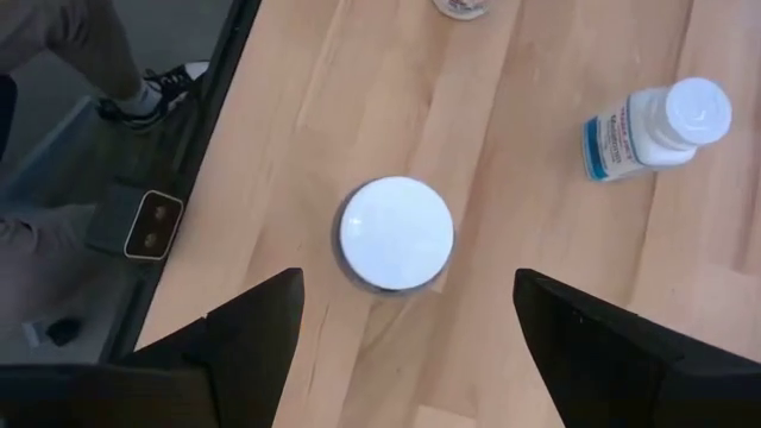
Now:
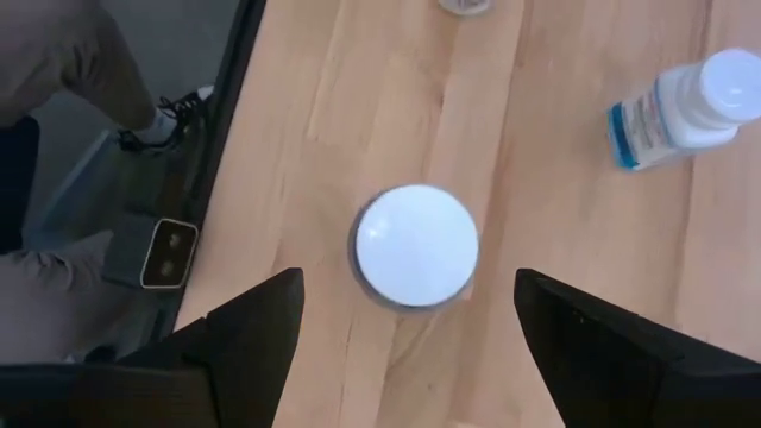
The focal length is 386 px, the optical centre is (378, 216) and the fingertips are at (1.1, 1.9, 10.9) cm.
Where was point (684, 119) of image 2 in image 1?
[649, 138]
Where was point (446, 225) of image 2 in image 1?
[425, 216]
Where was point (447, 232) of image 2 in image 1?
[426, 223]
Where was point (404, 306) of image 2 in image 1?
[382, 289]
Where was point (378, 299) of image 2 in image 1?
[358, 282]
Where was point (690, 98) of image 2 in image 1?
[656, 119]
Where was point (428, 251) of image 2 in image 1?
[407, 239]
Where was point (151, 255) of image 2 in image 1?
[136, 225]
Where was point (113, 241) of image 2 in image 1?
[98, 210]
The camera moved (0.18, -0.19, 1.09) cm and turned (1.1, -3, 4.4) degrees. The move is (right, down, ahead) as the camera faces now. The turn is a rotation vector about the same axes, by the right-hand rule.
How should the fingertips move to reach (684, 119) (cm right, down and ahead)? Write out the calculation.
Match in image 1: (649, 138)
Lens distortion: small, but there's too little parallax to triangulate reliably
Estimated depth ~ 21.1 cm
Right of the camera ~ 17.0 cm
Down from the camera ~ -5.4 cm
From the fingertips = (right, down, depth) - fingertips = (17.0, -5.4, 21.1) - (1.1, 1.9, 10.9) = (15.9, -7.3, 10.2) cm
Would closing now pinch that exact spot? no
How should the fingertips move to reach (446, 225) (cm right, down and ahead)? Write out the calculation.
Match in image 1: (425, 216)
Lens distortion: small
Without the rotation = (425, 216) rotated by (-1.1, 3, -4.4) degrees = (446, 219)
Shift in y = 219 - 225 = -6 px, too small to triangulate
Estimated depth ~ 15.5 cm
Right of the camera = (x - centre x) * depth / focal length = (446 - 378) * 15.5 / 386 = 2.7 cm
Down from the camera = (y - centre y) * depth / focal length = (225 - 216) * 15.5 / 386 = 0.4 cm
From the fingertips = (right, down, depth) - fingertips = (2.7, 0.4, 15.5) - (1.1, 1.9, 10.9) = (1.6, -1.5, 4.6) cm
Would closing now pinch that exact spot? no
